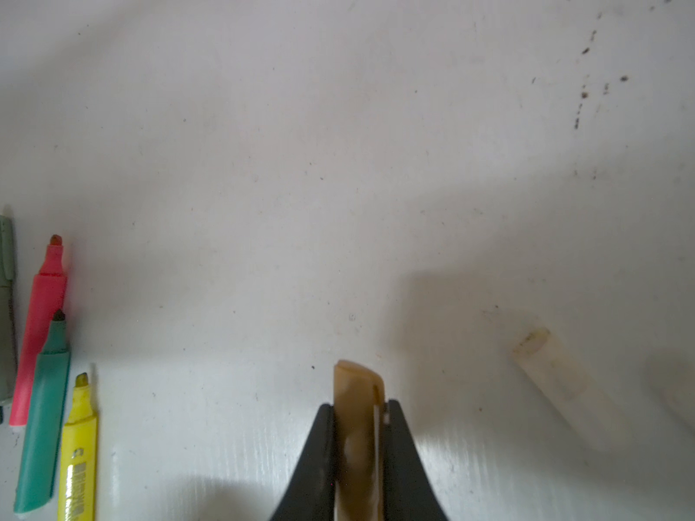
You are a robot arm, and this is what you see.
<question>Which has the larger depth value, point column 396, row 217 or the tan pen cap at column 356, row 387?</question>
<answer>Point column 396, row 217</answer>
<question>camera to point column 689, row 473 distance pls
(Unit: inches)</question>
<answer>3.5 in</answer>
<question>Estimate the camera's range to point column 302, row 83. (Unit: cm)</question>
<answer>14.7 cm</answer>
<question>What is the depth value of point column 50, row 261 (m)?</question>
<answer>0.201 m</answer>
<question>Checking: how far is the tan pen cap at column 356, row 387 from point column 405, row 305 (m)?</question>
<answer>0.043 m</answer>
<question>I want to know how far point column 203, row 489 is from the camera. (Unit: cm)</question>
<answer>15.7 cm</answer>
